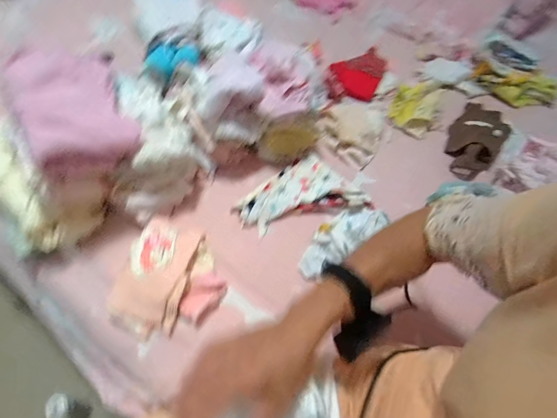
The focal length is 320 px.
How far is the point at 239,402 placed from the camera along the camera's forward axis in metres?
0.302

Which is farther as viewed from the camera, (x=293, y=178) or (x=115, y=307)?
(x=293, y=178)

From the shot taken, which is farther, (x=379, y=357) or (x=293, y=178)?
(x=293, y=178)

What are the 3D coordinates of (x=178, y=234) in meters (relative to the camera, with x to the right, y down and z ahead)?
(-0.177, 0.045, 0.567)

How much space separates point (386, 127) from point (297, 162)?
0.262 m

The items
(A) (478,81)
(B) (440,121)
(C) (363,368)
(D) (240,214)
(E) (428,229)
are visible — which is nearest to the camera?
(E) (428,229)

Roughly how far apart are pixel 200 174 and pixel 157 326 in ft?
0.974

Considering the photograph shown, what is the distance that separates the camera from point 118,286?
1.648 ft

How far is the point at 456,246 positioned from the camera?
31.2 cm

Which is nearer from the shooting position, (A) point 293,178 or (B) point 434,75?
(A) point 293,178

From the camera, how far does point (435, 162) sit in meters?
0.738

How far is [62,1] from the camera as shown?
117.0cm

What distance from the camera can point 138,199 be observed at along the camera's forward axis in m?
0.553

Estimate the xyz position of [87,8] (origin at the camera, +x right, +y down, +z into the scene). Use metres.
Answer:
(-0.732, -0.769, 1.226)

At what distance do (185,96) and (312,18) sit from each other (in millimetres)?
688

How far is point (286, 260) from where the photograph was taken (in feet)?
1.881

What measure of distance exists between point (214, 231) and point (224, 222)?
2.6 cm

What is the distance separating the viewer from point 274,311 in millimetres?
525

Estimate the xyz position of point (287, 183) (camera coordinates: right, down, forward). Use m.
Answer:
(0.019, -0.051, 0.642)

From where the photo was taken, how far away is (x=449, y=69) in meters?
0.922

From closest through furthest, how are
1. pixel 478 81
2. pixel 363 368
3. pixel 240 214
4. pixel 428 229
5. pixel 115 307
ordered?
pixel 428 229, pixel 363 368, pixel 115 307, pixel 240 214, pixel 478 81

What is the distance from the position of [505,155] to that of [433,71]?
0.369m

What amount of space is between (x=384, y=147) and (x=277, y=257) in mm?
400
